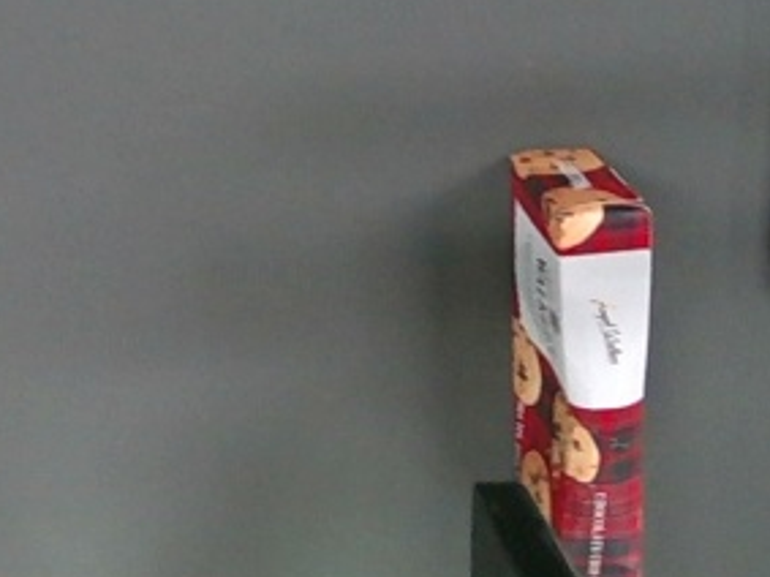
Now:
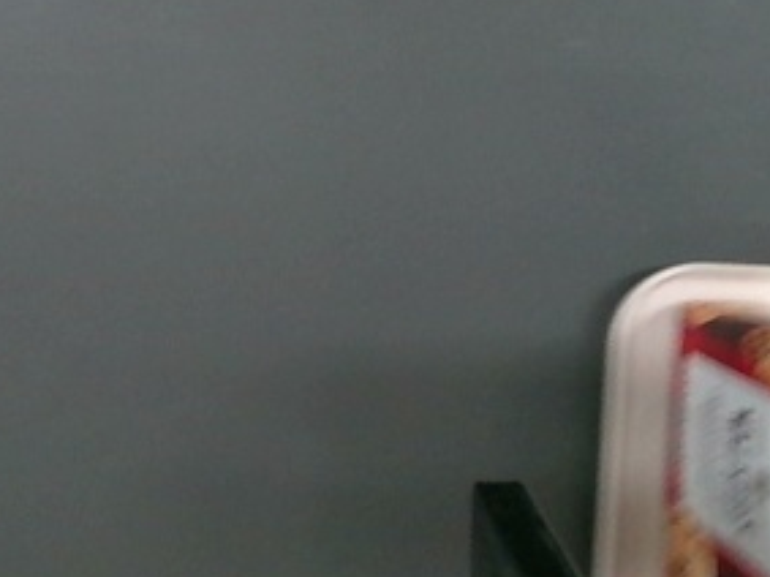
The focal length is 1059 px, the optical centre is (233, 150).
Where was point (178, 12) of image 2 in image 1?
out of view
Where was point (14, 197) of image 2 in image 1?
out of view
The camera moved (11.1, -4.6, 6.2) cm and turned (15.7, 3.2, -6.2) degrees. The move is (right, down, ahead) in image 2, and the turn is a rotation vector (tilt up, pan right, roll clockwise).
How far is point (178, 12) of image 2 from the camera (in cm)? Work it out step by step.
In image 1: out of view, so can't triangulate
Depth by eye ≈ 45.7 cm
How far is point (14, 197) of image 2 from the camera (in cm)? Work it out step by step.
In image 1: out of view, so can't triangulate
Depth by eye ≈ 45.9 cm
